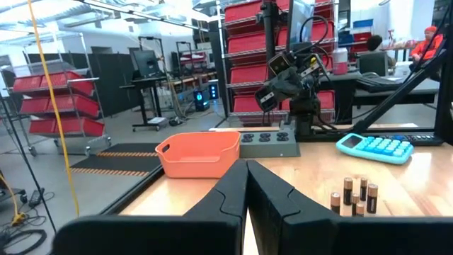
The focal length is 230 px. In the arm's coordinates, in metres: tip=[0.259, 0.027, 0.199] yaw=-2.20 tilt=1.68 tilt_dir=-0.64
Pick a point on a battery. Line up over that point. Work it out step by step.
Battery: pixel (371, 202)
Spot straight below the gripper: below the picture
Gap right in the picture ≈ 0.198 m
Gap up in the picture ≈ 0.229 m
Picture right, in the arm's axes = (cos(yaw), sin(yaw)) = (cos(-2.20), sin(-2.20)) = (-0.589, -0.808)
Picture up, in the arm's axes = (-sin(yaw), cos(yaw)) = (0.808, -0.589)
Move = gap right · picture right + gap up · picture up = 0.198 · (-0.589, -0.808) + 0.229 · (0.808, -0.589) = (0.068, -0.295) m
New position = tip + move = (0.259, 0.027) + (0.068, -0.295) = (0.327, -0.268) m
Length of the move = √(0.068² + (-0.295)²) = 0.303 m
Lined up to begin with (within 0.02 m)? 0.303 ≥ 0.02, so no
